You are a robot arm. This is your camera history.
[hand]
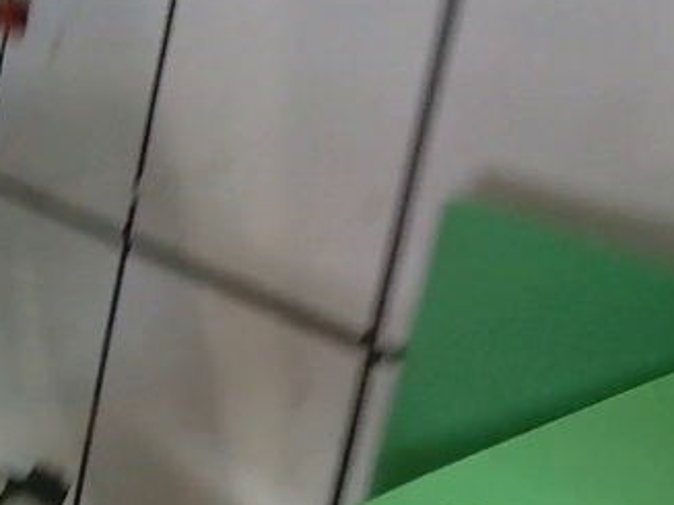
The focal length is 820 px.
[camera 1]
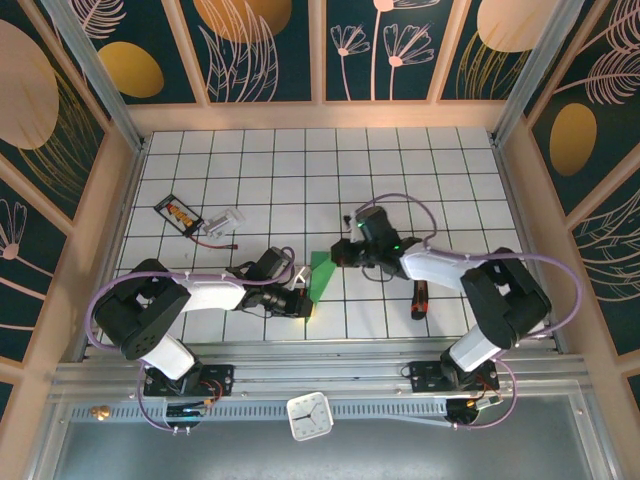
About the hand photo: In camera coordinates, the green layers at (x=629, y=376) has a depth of 13.2 cm.
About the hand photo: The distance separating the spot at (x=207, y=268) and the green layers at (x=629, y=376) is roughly 12.2 cm.
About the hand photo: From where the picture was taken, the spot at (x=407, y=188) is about 17.5 cm away.
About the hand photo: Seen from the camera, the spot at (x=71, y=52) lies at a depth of 27.5 cm.
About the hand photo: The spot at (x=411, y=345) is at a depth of 16.0 cm.
